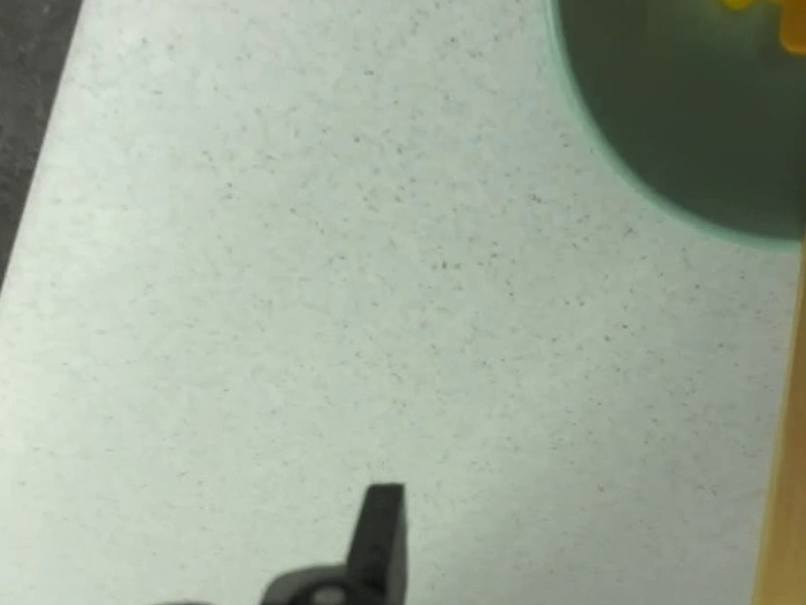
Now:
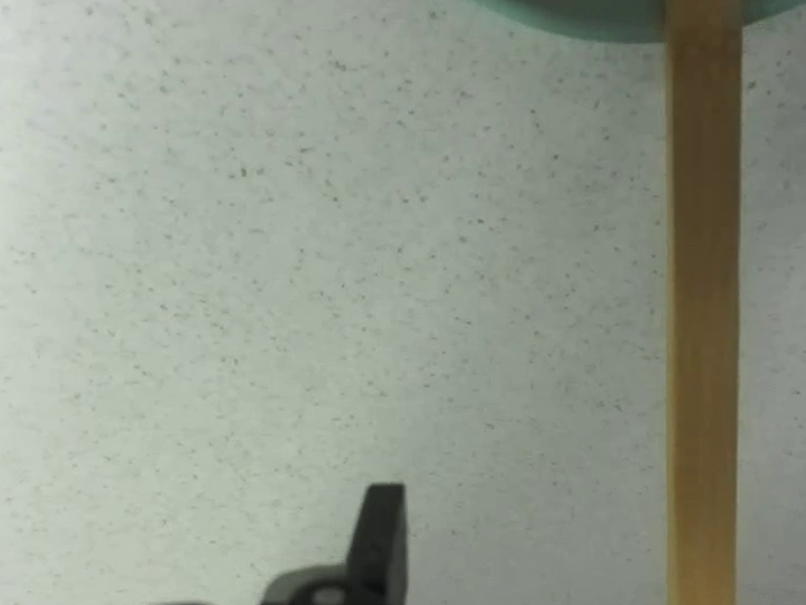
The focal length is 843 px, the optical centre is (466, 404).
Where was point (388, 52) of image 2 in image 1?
[576, 193]
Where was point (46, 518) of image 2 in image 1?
[224, 502]
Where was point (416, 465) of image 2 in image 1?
[531, 510]
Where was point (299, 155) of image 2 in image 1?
[489, 259]
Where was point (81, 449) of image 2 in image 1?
[265, 453]
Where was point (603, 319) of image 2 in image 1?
[714, 417]
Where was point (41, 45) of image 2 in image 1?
[316, 158]
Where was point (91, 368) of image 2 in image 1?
[290, 393]
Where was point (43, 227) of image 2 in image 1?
[282, 284]
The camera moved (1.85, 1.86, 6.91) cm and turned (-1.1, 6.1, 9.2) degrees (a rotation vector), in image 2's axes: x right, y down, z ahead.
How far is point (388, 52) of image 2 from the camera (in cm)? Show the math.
In image 1: (576, 193)
Lens distortion: small
With the camera's turn undone = (576, 193) rotated by (1.1, -6.1, -9.2) degrees = (450, 169)
Disparity in y = 169 - 52 = 117 px
Pixels from centre = 169 - 404 = -235 px
Depth = (focal length * move down - pixels from centre * move ahead) / disparity = (843 * 1.86 - (-235) * 6.91) / 117 = (1567.98 - (-1623.85)) / 117 = 3191.83 / 117 = 27.3 cm
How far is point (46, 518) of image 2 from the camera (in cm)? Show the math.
In image 1: (224, 502)
Lens distortion: small
With the camera's turn undone = (224, 502) rotated by (1.1, -6.1, -9.2) degrees = (143, 535)
Disparity in x = 143 - 46 = 97 px
Pixels from centre = 143 - 466 = -323 px
Depth = (focal length * move right - pixels from centre * move ahead) / disparity = (843 * 1.85 - (-323) * 6.91) / 97 = (1559.55 - (-2231.93)) / 97 = 3791.48 / 97 = 39.1 cm
